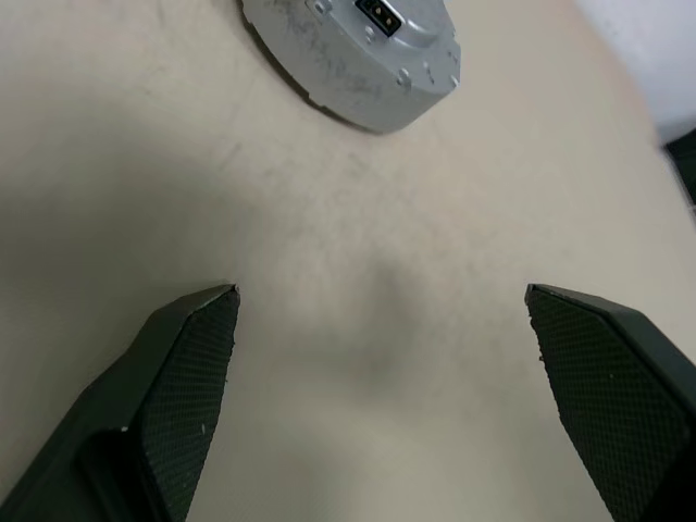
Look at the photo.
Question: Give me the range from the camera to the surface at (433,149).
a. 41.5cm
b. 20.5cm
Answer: b.

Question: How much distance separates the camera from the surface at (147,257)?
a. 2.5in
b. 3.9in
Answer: b.

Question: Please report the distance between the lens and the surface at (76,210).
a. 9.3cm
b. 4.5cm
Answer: a.

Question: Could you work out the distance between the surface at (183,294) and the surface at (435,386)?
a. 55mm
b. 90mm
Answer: b.

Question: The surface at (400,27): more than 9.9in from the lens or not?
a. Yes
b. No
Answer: b.

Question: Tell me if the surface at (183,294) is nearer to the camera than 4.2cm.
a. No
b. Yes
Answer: a.

